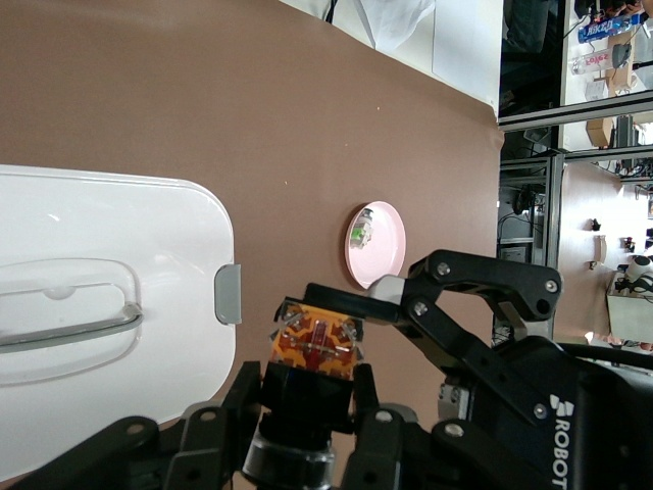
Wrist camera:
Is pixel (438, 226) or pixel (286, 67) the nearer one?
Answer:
Pixel (286, 67)
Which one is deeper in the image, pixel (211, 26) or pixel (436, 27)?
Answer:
Pixel (436, 27)
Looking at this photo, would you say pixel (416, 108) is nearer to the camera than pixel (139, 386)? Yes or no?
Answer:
No
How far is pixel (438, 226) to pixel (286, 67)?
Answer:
21.4 inches
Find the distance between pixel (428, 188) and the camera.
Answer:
37.1 inches
